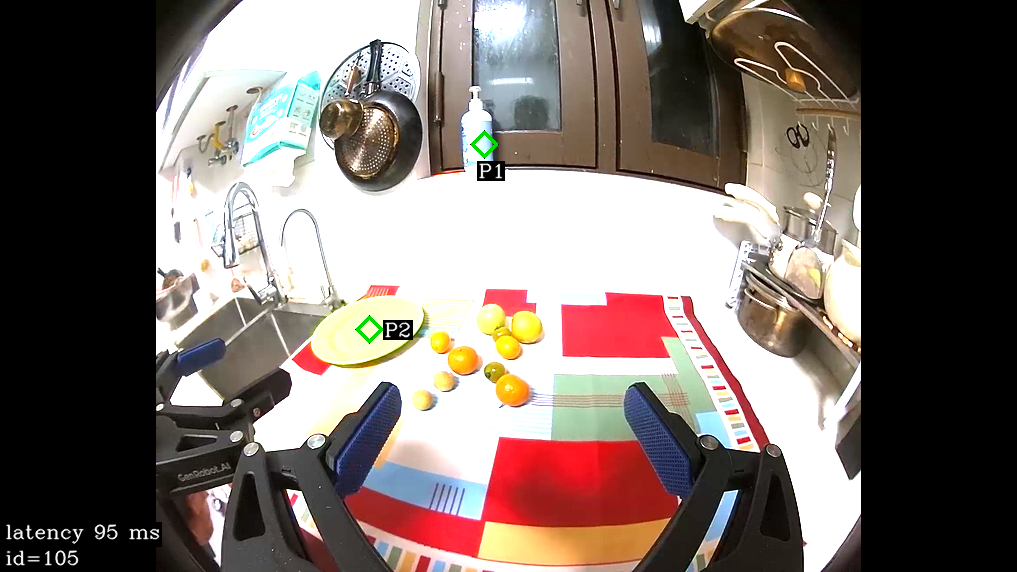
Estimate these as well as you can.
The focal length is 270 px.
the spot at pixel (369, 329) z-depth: 0.448 m
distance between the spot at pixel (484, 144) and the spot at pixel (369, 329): 0.412 m
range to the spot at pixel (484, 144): 0.458 m
